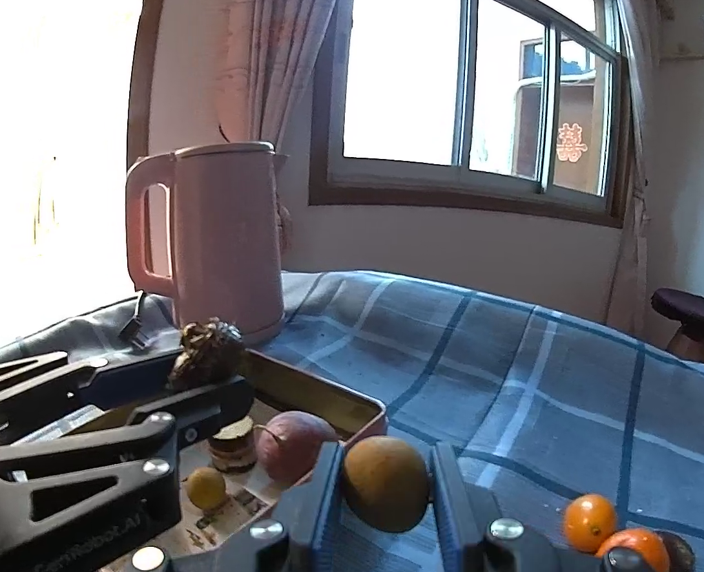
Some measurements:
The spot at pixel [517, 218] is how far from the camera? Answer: 1598 millimeters
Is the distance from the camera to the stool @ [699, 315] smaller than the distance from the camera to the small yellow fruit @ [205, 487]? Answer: no
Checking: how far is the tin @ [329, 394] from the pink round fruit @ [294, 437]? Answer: 67 millimeters
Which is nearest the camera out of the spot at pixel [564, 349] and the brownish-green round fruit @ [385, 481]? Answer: the brownish-green round fruit @ [385, 481]
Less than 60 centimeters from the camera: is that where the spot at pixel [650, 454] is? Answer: yes
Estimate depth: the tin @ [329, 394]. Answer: 278 millimeters
